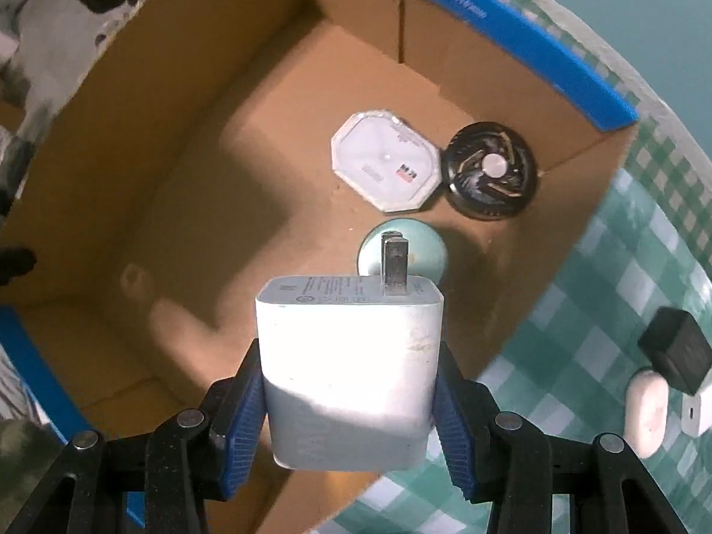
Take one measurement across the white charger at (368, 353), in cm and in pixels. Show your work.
Physical size ≈ 4.9 cm
Edges: (262, 366), (439, 346)
Apparent size = sqrt((439 - 262)^2 + (366 - 346)^2) = 178 px
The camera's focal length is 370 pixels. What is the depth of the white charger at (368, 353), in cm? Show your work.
Distance = focal length * physical size / apparent size = 370 * 4.9 / 178 = 10.2 cm
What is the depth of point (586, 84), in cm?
12.0
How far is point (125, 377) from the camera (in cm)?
21.9
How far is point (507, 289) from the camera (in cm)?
15.0
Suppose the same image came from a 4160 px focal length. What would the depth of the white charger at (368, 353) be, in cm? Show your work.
Distance = focal length * physical size / apparent size = 4160 * 4.9 / 178 = 114.5 cm
